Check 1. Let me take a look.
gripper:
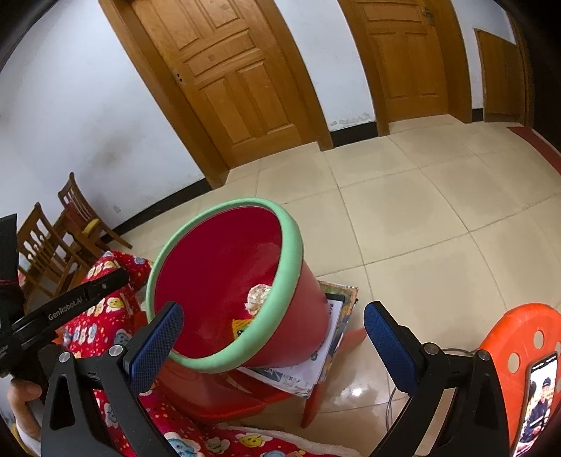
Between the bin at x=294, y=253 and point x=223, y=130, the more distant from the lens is point x=223, y=130.
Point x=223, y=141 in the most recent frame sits 158.3 cm from the camera.
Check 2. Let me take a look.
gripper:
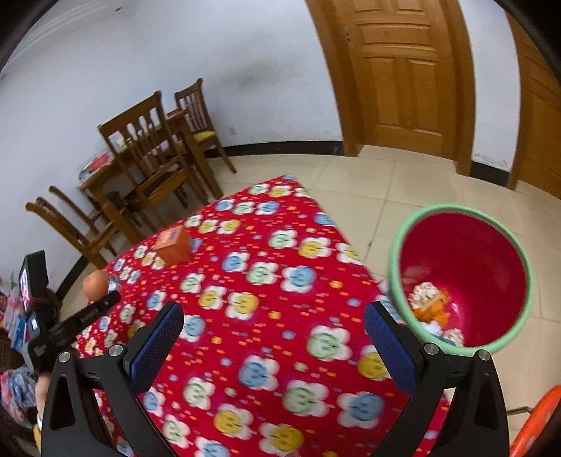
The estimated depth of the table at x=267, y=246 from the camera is 30.1 cm.
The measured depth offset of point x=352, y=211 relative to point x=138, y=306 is 81.8 cm.
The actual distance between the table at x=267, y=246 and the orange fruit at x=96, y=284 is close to 35.0 cm.
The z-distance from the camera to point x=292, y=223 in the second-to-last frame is 22.9 cm.
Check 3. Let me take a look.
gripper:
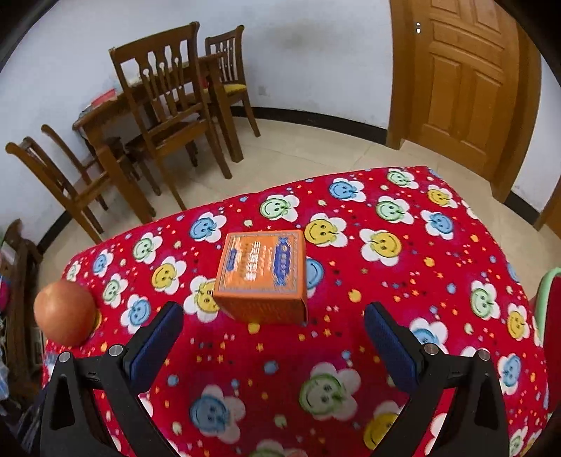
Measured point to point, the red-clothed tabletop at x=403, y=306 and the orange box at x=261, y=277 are 10.2 cm apart.
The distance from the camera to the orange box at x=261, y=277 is 11.0 cm.
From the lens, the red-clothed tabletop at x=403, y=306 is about 12.8 cm away.
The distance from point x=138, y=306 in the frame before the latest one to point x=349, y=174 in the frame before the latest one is 140.2 cm.
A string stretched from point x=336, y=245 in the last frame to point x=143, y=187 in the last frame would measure 165.2 cm.
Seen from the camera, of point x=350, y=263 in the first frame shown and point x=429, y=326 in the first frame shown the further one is point x=350, y=263 in the first frame shown.
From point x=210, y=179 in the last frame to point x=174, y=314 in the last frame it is 131.4 cm.
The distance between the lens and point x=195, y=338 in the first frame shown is 31.8 cm.
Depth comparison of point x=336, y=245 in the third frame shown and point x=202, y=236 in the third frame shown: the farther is point x=202, y=236 in the third frame shown.
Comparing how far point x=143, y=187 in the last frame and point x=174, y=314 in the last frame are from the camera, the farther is point x=143, y=187 in the last frame.
